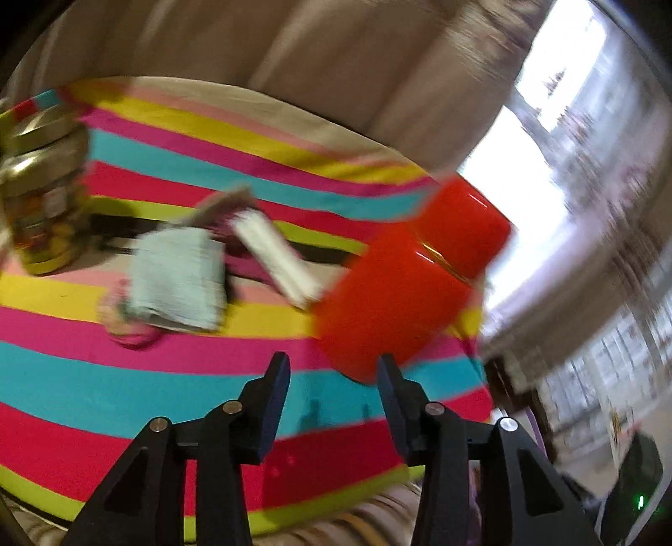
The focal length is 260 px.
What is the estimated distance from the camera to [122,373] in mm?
166

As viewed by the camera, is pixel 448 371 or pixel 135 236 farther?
pixel 448 371

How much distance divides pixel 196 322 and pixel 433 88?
2.008ft

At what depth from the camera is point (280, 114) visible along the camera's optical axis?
0.42 metres

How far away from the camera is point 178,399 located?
0.600 feet

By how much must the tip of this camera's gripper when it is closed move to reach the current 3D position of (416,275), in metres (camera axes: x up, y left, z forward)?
(0.045, -0.069, 0.070)

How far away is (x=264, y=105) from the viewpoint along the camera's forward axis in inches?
15.84

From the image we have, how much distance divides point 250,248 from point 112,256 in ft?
0.59

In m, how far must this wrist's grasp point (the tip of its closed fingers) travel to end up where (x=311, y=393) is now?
0.14

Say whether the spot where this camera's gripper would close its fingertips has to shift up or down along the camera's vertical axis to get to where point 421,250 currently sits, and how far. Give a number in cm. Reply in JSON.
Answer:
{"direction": "up", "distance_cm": 6.6}

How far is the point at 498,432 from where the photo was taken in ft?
0.20

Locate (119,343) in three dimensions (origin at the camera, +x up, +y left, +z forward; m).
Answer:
(-0.052, 0.201, 0.181)

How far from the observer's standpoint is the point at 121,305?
0.592 ft

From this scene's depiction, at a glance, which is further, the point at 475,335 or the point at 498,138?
the point at 498,138

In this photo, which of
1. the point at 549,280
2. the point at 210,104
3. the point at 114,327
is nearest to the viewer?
the point at 114,327

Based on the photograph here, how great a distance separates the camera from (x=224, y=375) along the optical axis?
22.0 centimetres

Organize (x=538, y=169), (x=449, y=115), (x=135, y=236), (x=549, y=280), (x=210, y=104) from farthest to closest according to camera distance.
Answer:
(x=549, y=280) > (x=538, y=169) > (x=449, y=115) > (x=210, y=104) > (x=135, y=236)

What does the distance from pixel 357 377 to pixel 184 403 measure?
18.2cm

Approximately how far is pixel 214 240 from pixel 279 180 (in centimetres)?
27.5

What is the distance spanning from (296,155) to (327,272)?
0.922ft

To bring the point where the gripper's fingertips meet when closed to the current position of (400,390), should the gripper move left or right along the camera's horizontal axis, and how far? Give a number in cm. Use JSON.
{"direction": "right", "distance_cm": 2.6}

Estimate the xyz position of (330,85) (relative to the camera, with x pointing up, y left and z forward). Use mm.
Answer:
(406, 1, 400)

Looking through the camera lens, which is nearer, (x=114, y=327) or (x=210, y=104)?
(x=114, y=327)

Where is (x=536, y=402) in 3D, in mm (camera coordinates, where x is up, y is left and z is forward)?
(-884, -1603, 1393)

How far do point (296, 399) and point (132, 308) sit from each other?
0.585 ft

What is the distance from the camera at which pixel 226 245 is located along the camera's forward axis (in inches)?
11.60

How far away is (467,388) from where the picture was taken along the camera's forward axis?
0.36 meters
